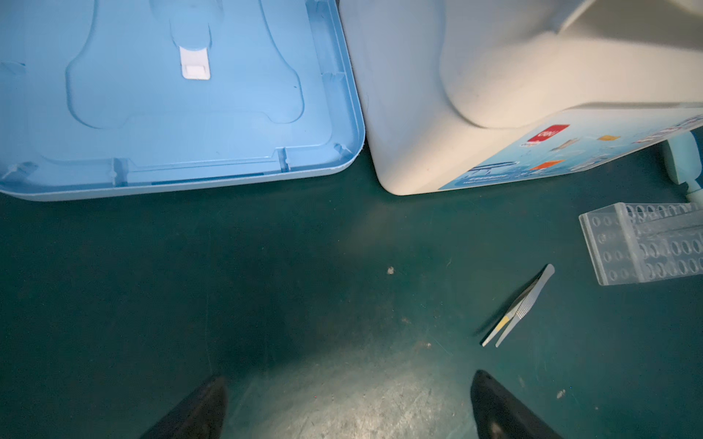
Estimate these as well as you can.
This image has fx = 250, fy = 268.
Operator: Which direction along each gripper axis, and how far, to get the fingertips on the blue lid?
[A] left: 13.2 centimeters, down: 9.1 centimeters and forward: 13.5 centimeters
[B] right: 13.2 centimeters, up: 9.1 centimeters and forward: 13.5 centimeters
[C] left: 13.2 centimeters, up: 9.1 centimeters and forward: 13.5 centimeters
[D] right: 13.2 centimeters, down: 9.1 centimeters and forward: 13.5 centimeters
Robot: [C]
